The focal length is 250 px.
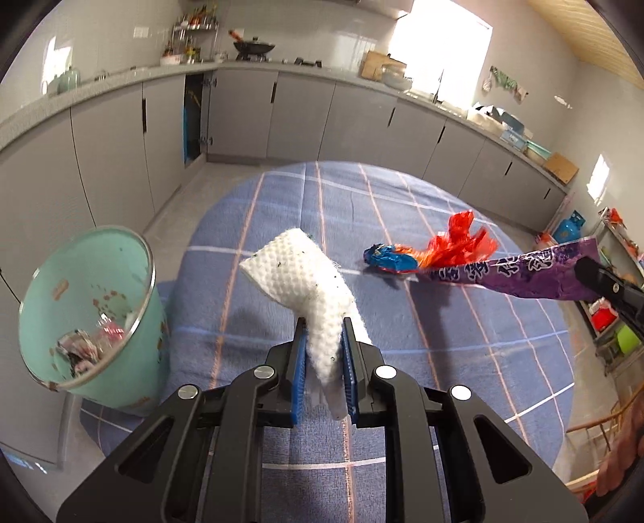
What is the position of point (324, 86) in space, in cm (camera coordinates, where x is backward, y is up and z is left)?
(-131.2, 115.4, -1.2)

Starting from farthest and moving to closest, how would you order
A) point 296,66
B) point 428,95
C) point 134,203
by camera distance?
point 428,95 > point 296,66 > point 134,203

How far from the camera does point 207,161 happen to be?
5.343 ft

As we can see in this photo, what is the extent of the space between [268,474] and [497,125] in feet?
7.838

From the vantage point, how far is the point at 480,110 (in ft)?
4.999

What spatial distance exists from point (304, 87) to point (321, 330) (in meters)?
1.686

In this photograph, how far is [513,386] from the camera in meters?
0.184

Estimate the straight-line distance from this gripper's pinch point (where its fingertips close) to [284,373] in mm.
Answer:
52

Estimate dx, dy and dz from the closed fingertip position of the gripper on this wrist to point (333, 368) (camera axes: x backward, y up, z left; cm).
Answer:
(3.1, -0.9, -0.5)

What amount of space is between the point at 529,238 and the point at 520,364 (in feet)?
9.571

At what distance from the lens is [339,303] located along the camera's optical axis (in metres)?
0.114

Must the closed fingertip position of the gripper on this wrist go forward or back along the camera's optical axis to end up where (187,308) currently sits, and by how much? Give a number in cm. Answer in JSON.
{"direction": "forward", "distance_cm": 4.6}

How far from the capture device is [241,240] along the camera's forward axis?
248 millimetres

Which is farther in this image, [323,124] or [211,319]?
[323,124]

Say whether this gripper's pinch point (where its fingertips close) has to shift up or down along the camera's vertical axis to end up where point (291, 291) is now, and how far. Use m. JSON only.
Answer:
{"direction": "up", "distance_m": 0.022}

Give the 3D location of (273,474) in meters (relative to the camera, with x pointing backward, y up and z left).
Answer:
(-0.108, -0.126, 0.030)

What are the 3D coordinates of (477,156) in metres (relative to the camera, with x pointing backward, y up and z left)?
(-1.637, 0.903, -1.300)

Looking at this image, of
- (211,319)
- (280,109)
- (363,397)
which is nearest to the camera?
(363,397)

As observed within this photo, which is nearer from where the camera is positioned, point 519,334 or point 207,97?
point 519,334

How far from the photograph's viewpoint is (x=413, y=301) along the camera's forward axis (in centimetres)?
25.1

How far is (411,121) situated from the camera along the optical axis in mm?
1475

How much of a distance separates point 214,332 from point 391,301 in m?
0.169

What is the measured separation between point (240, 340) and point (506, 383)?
0.266 m

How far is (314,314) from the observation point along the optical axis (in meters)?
0.110

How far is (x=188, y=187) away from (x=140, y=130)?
0.692 meters

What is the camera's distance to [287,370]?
3.18 inches

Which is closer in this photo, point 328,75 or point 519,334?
point 519,334
